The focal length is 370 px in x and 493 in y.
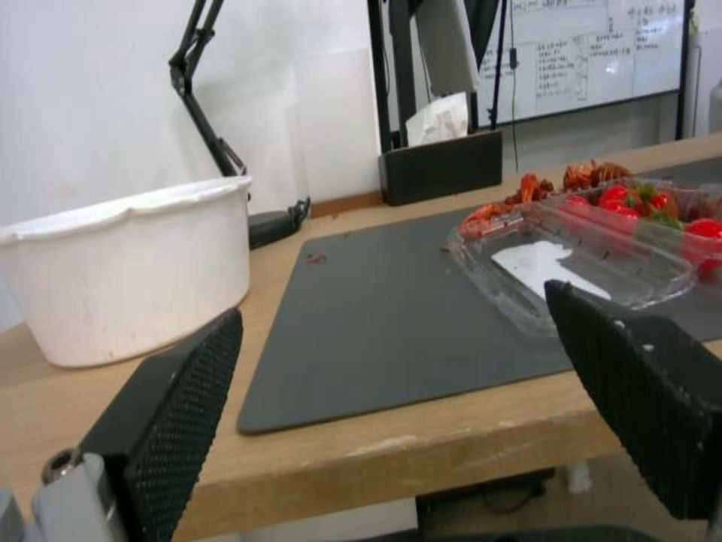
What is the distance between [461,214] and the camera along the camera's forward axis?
0.536 meters

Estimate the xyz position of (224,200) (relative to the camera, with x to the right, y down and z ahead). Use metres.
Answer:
(-0.122, -0.050, 0.327)

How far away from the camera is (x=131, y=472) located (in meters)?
0.069

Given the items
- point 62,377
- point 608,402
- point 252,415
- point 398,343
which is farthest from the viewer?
point 62,377

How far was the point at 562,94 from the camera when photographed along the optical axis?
8.479 ft

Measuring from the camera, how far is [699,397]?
67mm

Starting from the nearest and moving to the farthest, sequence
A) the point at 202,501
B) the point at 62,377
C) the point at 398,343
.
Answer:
the point at 202,501
the point at 398,343
the point at 62,377

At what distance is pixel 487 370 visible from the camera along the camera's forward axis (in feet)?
0.697

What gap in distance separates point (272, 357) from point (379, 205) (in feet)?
1.687

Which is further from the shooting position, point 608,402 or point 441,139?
point 441,139

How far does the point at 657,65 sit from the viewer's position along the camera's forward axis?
262.4cm

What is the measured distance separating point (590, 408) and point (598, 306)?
107mm

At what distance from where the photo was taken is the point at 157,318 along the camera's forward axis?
307mm

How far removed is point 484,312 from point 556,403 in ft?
0.292

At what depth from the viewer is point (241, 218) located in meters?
0.365

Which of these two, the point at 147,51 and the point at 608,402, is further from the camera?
the point at 147,51

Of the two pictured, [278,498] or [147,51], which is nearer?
[278,498]

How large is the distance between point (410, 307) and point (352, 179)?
1.625 ft

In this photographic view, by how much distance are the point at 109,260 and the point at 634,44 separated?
132.04 inches

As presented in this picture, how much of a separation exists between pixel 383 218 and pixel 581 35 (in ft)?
8.748

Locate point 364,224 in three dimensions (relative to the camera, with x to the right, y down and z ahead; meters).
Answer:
(0.006, -0.063, 0.607)

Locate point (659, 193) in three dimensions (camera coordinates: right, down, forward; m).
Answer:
(0.263, -0.055, 0.320)

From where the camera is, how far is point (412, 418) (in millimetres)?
193
